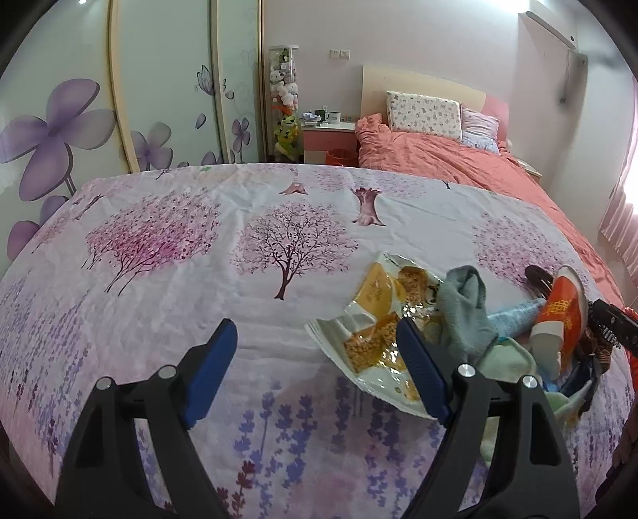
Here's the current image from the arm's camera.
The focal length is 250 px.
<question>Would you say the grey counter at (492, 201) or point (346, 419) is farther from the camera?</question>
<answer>grey counter not found</answer>
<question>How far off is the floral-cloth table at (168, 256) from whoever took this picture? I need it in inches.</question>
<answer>9.0</answer>
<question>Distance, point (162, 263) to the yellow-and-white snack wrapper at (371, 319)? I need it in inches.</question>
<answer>8.4</answer>
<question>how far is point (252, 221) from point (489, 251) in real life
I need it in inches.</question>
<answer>11.4</answer>
